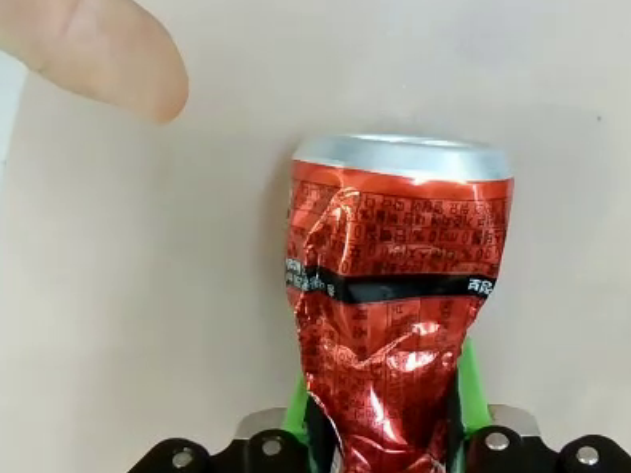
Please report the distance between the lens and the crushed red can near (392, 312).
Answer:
approx. 12.0 cm
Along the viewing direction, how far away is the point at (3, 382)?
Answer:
approx. 17.5 cm
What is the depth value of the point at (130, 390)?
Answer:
approx. 17.6 cm
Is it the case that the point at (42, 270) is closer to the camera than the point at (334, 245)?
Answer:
nope
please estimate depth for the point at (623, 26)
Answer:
approx. 14.8 cm
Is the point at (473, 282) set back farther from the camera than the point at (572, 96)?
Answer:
nope
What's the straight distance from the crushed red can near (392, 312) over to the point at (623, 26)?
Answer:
approx. 11.2 cm
